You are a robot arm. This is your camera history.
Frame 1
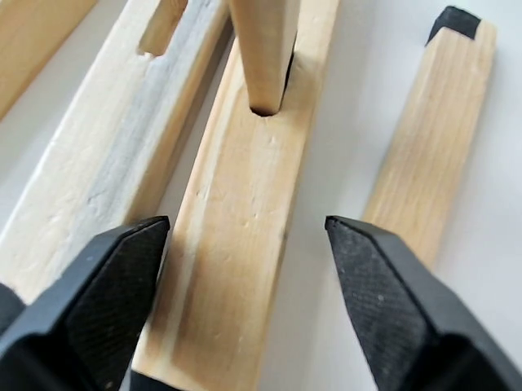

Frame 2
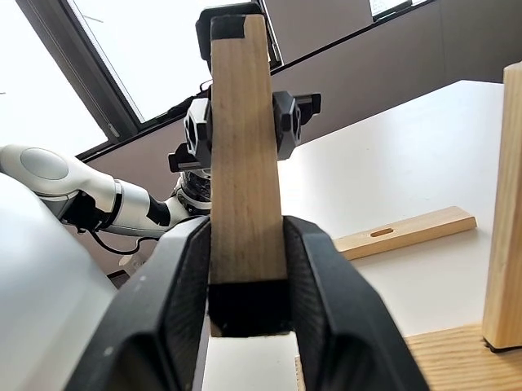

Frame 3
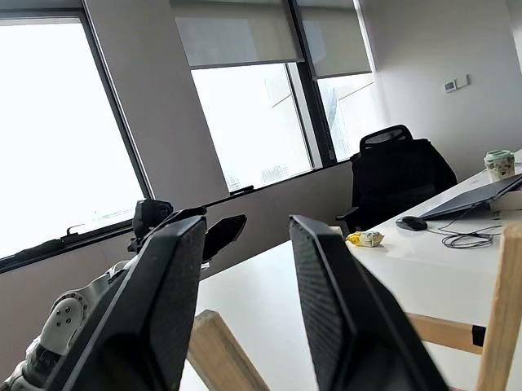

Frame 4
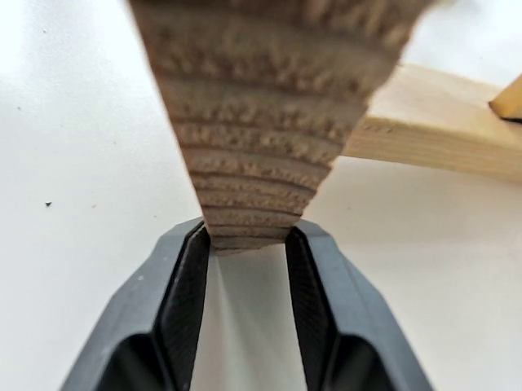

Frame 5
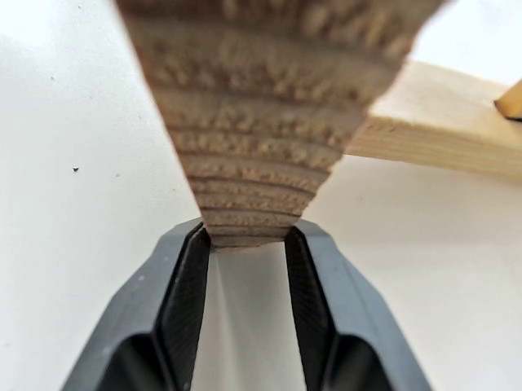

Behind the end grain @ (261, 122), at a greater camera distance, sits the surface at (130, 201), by 4.5 cm.
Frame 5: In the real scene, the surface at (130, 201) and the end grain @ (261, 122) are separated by 6.7 cm, point to point.
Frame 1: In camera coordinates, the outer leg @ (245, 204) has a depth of 8.9 cm.
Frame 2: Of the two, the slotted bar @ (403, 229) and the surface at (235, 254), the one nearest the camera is the surface at (235, 254).
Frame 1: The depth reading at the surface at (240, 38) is 6.4 cm.
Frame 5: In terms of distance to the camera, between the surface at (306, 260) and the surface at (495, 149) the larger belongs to the surface at (495, 149).
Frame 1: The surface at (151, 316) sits 8.2 cm from the camera.
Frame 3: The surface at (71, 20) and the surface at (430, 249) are 199.1 cm apart.
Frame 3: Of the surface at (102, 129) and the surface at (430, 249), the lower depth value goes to the surface at (430, 249).
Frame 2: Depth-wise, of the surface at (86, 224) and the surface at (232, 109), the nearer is the surface at (232, 109).
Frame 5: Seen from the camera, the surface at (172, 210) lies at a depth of 9.4 cm.
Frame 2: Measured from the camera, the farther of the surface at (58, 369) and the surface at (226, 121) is the surface at (58, 369).
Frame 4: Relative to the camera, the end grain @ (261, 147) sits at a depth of 5.3 cm.
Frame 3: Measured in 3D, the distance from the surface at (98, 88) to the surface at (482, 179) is 199.1 cm.
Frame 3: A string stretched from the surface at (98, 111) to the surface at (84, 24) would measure 49.7 cm.
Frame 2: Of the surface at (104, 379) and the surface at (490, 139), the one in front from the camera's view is the surface at (104, 379).
